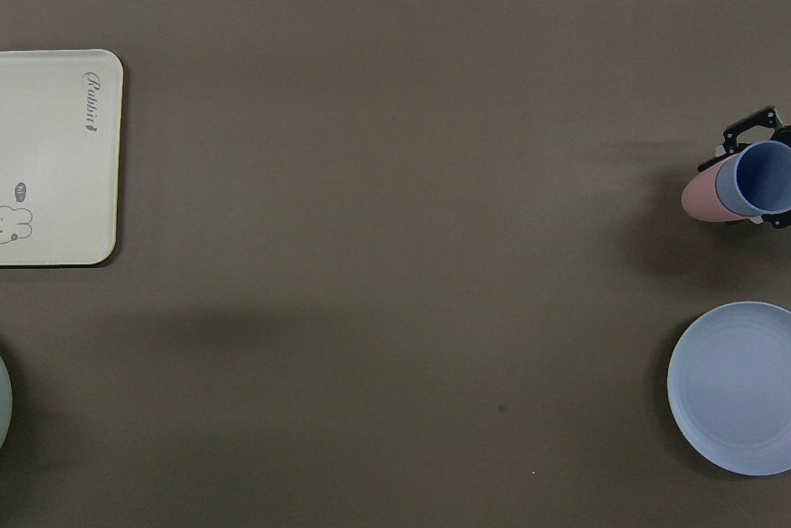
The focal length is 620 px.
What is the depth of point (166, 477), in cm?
82.0
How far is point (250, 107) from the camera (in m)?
0.883
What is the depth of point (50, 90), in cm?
88.2
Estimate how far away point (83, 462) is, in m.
0.816
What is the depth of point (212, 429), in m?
0.835
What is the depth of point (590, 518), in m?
0.815
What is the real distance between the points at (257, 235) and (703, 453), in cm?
66.1
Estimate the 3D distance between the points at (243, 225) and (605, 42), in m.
0.577
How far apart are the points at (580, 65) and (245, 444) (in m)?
0.704
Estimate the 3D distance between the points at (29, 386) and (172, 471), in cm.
22.7
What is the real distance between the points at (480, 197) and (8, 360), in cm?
67.5
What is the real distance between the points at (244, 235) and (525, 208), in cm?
39.3
